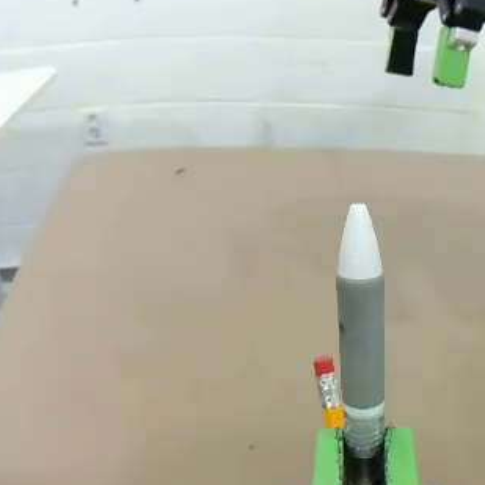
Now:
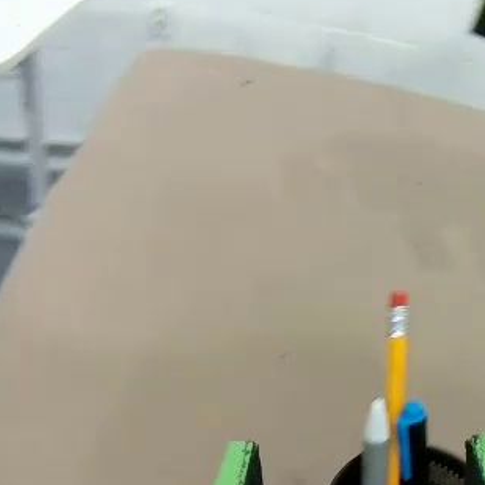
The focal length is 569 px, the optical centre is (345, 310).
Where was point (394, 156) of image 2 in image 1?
[339, 215]
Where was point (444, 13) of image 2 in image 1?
[367, 65]
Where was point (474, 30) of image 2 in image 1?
[391, 68]
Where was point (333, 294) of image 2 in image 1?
[300, 367]
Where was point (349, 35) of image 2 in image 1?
[279, 106]
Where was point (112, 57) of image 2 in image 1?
[52, 171]
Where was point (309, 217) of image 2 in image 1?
[262, 294]
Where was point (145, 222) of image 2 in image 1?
[97, 330]
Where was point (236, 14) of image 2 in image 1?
[165, 107]
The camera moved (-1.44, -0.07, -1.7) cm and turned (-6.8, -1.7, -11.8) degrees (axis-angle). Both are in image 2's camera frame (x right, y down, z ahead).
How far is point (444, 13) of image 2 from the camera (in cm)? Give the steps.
In image 1: (367, 65)
Lens distortion: too large to triangulate
Estimated depth ≈ 147.8 cm
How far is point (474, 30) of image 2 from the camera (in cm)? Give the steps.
In image 1: (391, 68)
Lens distortion: too large to triangulate
Estimated depth ≈ 41.3 cm
